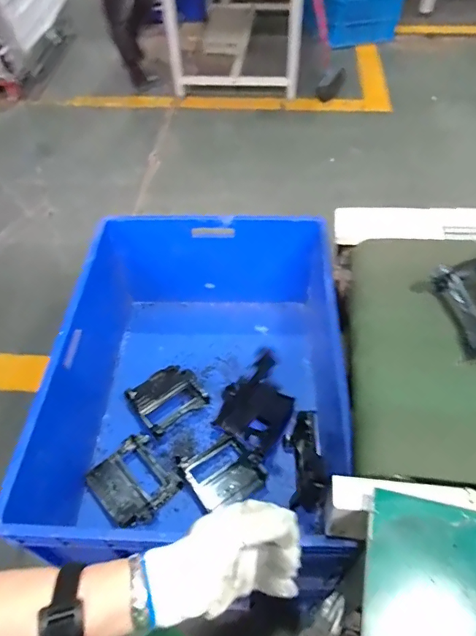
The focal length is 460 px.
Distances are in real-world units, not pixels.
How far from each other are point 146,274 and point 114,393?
1.138ft

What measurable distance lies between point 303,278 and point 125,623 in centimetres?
109.0

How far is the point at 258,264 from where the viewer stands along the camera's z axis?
1.340 meters

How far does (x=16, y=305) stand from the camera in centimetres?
201.8

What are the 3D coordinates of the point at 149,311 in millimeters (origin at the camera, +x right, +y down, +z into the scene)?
(-269, -19, 1384)

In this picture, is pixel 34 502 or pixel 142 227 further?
pixel 142 227

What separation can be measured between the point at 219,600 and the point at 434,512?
28.5cm

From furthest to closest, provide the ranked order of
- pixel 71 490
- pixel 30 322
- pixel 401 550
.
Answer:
pixel 30 322 → pixel 71 490 → pixel 401 550

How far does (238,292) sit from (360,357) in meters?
0.700

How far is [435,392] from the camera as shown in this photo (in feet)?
2.269

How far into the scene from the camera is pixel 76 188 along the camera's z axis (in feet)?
7.569

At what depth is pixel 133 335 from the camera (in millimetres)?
1360

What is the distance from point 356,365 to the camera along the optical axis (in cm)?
76.1

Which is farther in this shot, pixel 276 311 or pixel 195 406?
pixel 276 311

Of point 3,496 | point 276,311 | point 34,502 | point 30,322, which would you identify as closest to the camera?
point 3,496

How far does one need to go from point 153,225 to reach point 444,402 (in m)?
0.841

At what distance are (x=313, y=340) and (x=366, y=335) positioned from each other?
574 mm

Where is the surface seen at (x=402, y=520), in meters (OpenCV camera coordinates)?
(0.203, 0.249, 0.562)

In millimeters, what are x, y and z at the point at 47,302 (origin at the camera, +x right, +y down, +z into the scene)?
(-864, -71, 2063)

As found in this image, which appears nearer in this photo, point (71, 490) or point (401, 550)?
point (401, 550)

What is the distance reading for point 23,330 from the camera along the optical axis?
2.072 m

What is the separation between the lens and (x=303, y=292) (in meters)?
1.403

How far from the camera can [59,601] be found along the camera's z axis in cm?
38.4
